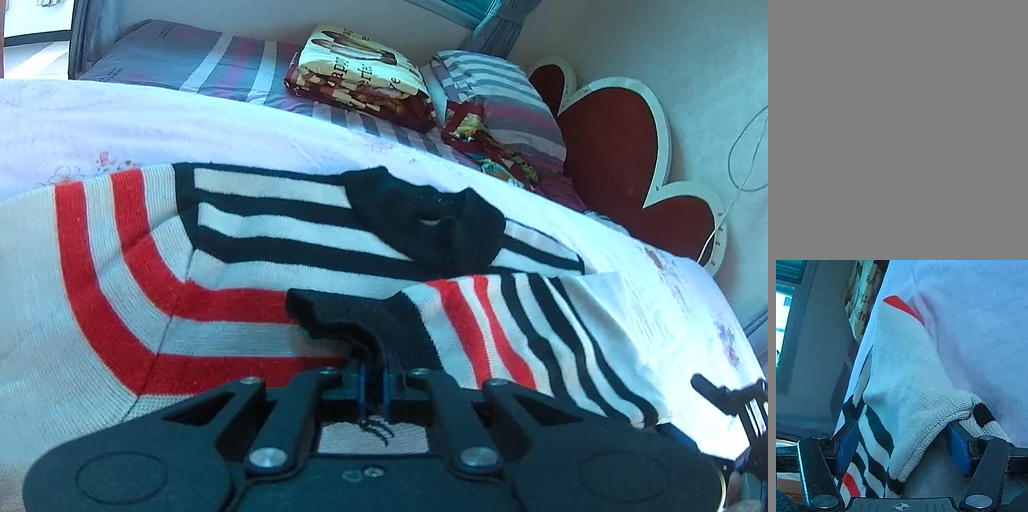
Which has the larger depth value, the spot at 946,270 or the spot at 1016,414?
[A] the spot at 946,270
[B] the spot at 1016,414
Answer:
A
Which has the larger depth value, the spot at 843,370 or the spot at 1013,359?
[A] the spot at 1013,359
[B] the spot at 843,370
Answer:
B
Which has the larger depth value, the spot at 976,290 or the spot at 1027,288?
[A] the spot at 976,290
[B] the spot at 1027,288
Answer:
A
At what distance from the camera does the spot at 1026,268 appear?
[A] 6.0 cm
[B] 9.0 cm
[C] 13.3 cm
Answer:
C
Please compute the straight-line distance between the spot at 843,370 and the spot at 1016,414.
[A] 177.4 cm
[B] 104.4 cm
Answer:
A
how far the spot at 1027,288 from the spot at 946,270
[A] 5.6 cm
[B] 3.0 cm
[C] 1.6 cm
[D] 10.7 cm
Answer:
D
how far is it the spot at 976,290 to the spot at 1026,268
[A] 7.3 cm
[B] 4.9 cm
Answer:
B
